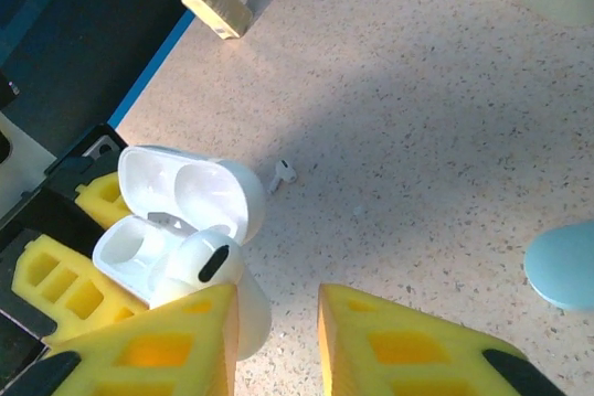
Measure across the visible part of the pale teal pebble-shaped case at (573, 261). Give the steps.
Physical size ≈ 4.3 cm
Endpoints: (573, 224), (573, 310)
Apparent size = 310 − 224 = 86 px
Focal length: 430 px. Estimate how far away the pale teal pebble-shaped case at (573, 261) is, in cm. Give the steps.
Depth = focal length × physical size / apparent size = 430 × 4.3 / 86 = 21.5 cm
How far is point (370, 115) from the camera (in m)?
0.374
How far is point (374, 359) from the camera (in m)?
0.061
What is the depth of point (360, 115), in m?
0.381
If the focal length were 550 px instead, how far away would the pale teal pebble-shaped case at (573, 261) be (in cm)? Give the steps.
Depth = focal length × physical size / apparent size = 550 × 4.3 / 86 = 27.5 cm
